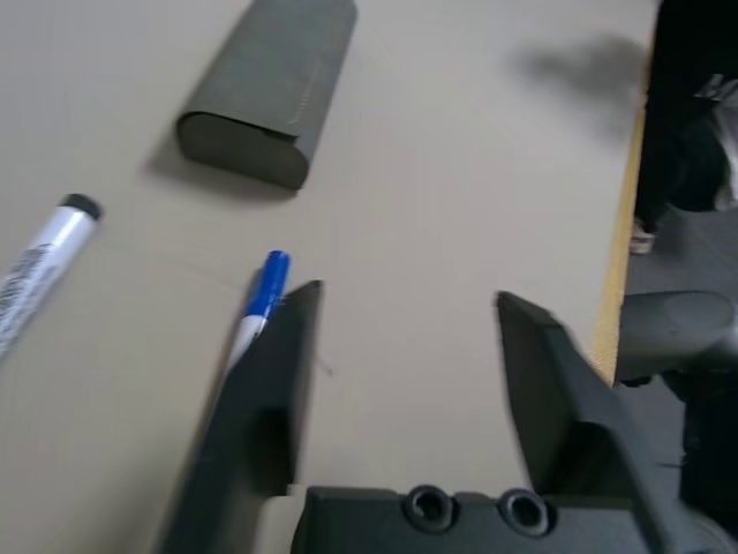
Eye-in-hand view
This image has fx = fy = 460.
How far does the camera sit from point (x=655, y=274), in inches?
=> 54.0 inches
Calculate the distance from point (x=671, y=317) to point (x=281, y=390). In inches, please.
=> 17.2 inches
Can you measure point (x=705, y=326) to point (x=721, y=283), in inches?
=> 51.6 inches
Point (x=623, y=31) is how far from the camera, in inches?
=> 19.2 inches
